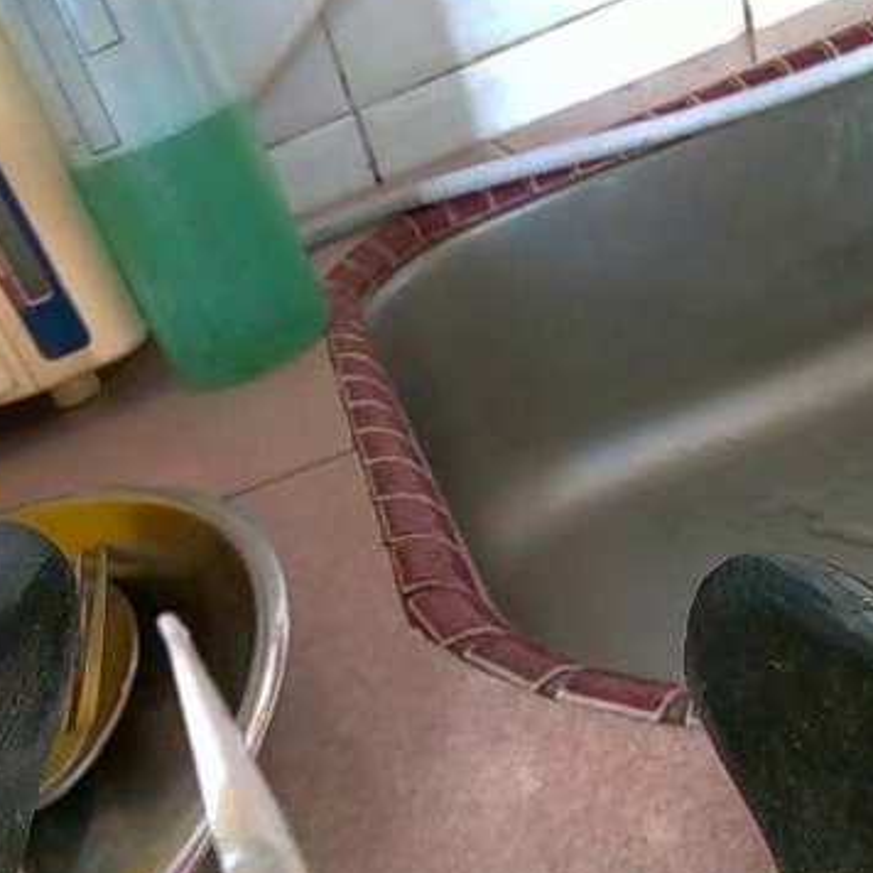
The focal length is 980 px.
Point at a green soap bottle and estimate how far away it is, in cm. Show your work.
Pixel: (109, 35)
Edge pixels: (73, 167), (232, 92)
Span in the image = sqrt((232 - 73)^2 + (167 - 92)^2) = 176 px
Physical span: about 5.5 cm
Depth = focal length * physical span / span in the image = 980 * 5.5 / 176 = 30.6 cm
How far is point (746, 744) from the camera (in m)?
0.091
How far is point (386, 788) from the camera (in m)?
0.160
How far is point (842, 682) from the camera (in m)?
0.076
